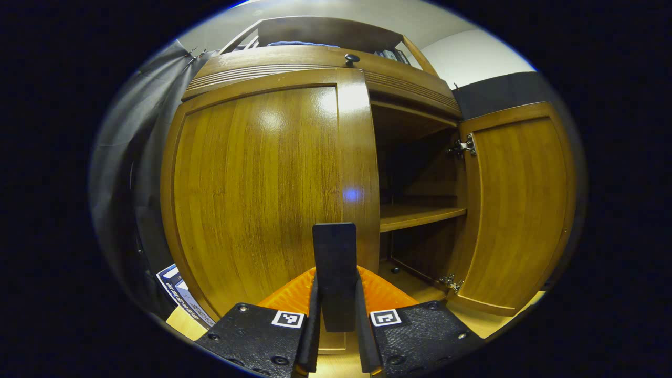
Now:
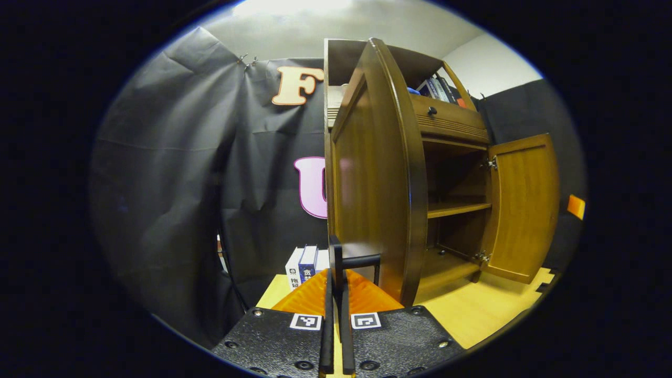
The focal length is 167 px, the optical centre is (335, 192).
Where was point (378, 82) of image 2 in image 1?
moved
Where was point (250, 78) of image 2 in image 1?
[191, 69]
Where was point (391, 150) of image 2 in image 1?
moved
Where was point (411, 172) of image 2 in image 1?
moved
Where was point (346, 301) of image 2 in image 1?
on the gripper
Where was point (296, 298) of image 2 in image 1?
on the gripper
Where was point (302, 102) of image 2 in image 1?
hidden
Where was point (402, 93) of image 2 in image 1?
moved
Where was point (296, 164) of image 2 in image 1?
hidden
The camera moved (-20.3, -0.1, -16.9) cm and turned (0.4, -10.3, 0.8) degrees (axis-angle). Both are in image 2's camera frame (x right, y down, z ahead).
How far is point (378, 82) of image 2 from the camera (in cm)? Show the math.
In image 1: it moved, so can't triangulate
Estimated depth ≈ 11.1 cm
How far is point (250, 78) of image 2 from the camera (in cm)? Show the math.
In image 1: (191, 69)
Lens distortion: too large to triangulate
Estimated depth ≈ 60.6 cm
